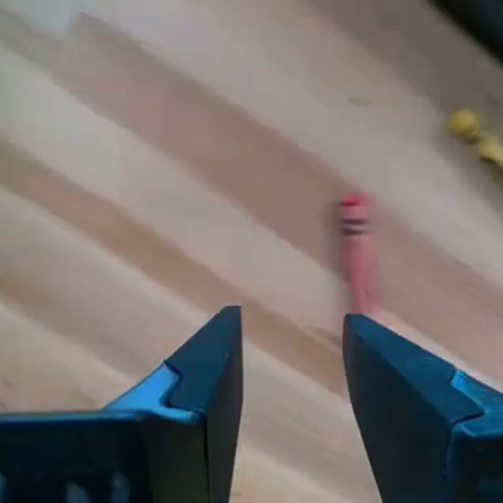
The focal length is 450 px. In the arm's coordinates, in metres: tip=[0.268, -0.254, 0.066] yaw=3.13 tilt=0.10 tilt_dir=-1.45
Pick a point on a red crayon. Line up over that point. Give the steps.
Red crayon: pixel (354, 204)
Going straight down, the gripper lands at: (291, 252)
Error right in the picture ≈ 0.024 m
Error up in the picture ≈ 0.019 m
Picture right, in the arm's axes = (cos(yaw), sin(yaw)) = (cos(3.13), sin(3.13)) = (-1.000, 0.012)
Picture up, in the arm's axes = (-sin(yaw), cos(yaw)) = (-0.012, -1.000)
Move = error right × picture right + error up × picture up = 0.024 × (-1.000, 0.012) + 0.019 × (-0.012, -1.000) = (-0.024, -0.019) m
New position = tip + move = (0.268, -0.254) + (-0.024, -0.019) = (0.244, -0.273) m
Length of the move = √((-0.024)² + (-0.019)²) = 0.031 m
Lined up before the move (within 0.02 m)? 0.031 ≥ 0.02, so no
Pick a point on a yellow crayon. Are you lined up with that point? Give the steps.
Yellow crayon: pixel (465, 123)
Going straight down, the gripper lands at: (291, 252)
Error right in the picture ≈ 0.062 m
Error up in the picture ≈ 0.050 m
Picture right, in the arm's axes = (cos(yaw), sin(yaw)) = (cos(3.13), sin(3.13)) = (-1.000, 0.012)
Picture up, in the arm's axes = (-sin(yaw), cos(yaw)) = (-0.012, -1.000)
Move = error right × picture right + error up × picture up = 0.062 × (-1.000, 0.012) + 0.050 × (-0.012, -1.000) = (-0.063, -0.049) m
New position = tip + move = (0.268, -0.254) + (-0.063, -0.049) = (0.205, -0.303) m
Length of the move = √((-0.063)² + (-0.049)²) = 0.080 m
Lined up (within 0.02 m)? 0.080 ≥ 0.02, so no
